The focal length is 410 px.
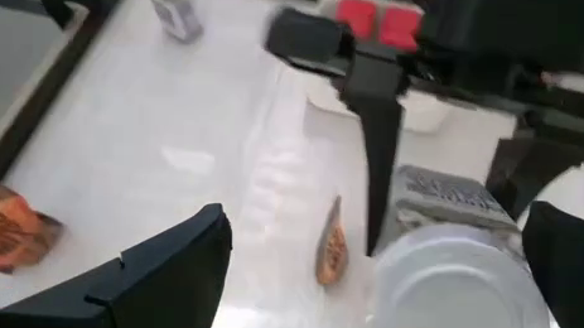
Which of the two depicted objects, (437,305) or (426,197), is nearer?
(437,305)

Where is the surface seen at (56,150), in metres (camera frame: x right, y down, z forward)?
(-0.280, -0.016, 0.522)

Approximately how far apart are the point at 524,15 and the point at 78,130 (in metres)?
0.537

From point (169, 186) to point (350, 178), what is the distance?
0.695 feet

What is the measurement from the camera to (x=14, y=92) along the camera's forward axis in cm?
156.7

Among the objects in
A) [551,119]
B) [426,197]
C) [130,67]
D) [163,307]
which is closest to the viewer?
[163,307]

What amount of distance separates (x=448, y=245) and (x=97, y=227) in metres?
0.460

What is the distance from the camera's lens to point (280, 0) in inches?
24.24

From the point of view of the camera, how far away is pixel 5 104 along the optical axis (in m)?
1.548

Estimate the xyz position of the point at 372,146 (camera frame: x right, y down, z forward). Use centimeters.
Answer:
(3.5, -0.7, 17.1)

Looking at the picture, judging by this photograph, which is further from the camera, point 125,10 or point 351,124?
point 125,10

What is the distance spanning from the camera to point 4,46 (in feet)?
5.447

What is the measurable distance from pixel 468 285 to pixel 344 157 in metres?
0.407

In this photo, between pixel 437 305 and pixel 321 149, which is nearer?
pixel 437 305

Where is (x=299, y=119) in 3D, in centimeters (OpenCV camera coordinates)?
(1.1, -5.8, 52.6)

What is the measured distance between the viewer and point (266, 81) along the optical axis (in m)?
0.553

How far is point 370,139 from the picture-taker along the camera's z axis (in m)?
0.170

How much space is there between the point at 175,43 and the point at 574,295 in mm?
585

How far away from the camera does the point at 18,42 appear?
166.7 cm

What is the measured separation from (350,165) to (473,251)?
0.403 m

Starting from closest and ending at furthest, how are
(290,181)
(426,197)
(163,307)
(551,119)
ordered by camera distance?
(163,307), (426,197), (551,119), (290,181)

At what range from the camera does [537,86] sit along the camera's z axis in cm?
15.9

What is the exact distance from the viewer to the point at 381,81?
0.161 m
